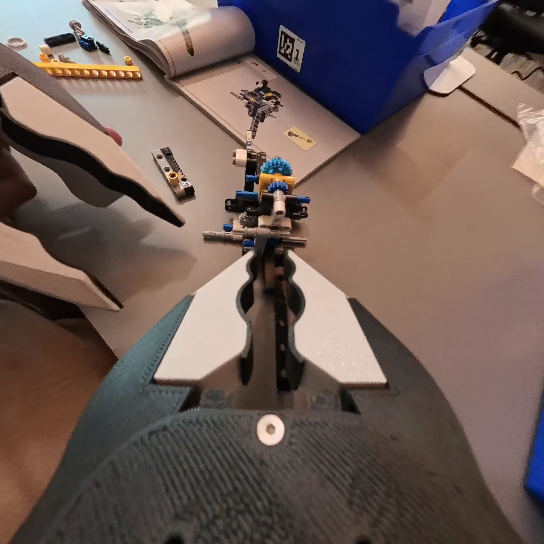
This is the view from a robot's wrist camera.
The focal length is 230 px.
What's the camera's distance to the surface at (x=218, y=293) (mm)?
about 95 mm

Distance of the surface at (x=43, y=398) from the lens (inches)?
about 5.3 in

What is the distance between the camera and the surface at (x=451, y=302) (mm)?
about 204 mm

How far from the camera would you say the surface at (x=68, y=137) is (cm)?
about 12.2 cm

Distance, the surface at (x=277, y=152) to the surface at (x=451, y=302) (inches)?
about 8.7 in

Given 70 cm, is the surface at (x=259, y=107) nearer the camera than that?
yes

